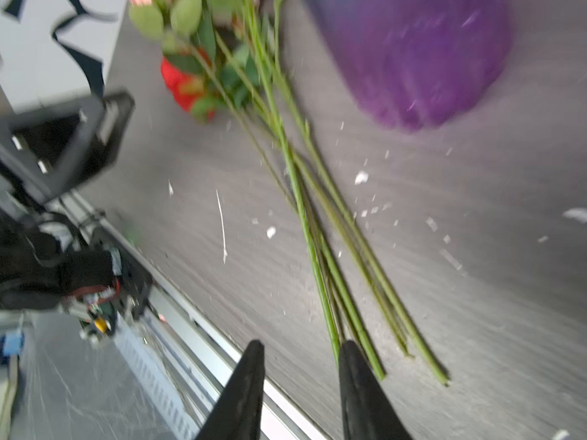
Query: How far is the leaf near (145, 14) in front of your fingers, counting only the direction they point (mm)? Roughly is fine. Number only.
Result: 330
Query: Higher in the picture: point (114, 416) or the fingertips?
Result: the fingertips
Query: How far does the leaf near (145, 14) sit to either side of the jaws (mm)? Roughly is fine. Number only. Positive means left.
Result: +182
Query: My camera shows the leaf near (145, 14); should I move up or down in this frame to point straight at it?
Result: up
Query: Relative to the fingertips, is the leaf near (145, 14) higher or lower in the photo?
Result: higher
